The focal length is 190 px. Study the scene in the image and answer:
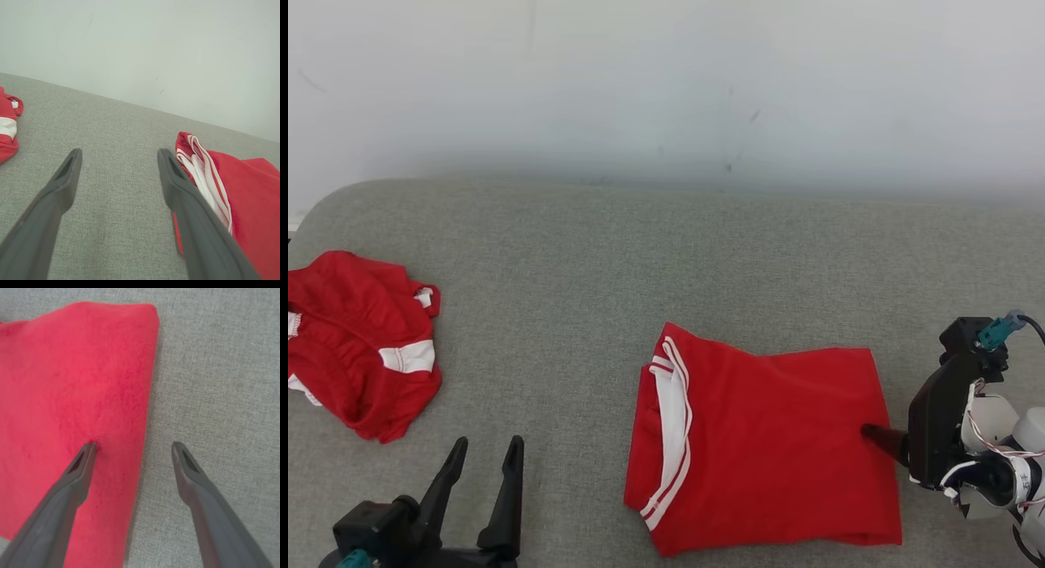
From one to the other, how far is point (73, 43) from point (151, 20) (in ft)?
0.721

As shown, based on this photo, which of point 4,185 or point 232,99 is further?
point 232,99

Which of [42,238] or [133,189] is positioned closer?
[42,238]

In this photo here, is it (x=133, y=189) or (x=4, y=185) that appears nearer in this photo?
(x=4, y=185)

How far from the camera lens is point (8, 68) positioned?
50.0 centimetres

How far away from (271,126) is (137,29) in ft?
1.995

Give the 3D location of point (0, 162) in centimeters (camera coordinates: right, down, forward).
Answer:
(-14.1, 2.3, 17.4)

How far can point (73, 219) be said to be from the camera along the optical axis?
0.555ft

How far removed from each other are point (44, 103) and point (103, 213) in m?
0.216

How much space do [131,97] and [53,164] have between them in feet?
1.461

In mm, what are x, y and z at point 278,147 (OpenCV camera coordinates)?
(364, 19, 538)

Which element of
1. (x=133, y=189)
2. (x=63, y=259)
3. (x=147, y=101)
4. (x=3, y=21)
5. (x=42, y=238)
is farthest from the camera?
(x=147, y=101)

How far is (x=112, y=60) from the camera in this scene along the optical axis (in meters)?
0.536

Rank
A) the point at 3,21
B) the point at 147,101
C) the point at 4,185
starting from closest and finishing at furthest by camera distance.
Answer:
the point at 4,185, the point at 3,21, the point at 147,101

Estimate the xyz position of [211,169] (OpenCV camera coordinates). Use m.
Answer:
(0.083, 0.035, 0.237)

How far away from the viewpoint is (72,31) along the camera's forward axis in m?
0.477

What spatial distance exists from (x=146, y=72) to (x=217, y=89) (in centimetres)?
24.3

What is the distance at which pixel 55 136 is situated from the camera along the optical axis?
241 millimetres

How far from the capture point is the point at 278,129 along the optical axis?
2.530 feet

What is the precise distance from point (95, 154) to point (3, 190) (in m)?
0.108

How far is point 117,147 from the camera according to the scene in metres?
0.266

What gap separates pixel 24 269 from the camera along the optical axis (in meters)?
0.051

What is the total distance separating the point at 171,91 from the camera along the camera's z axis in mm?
620
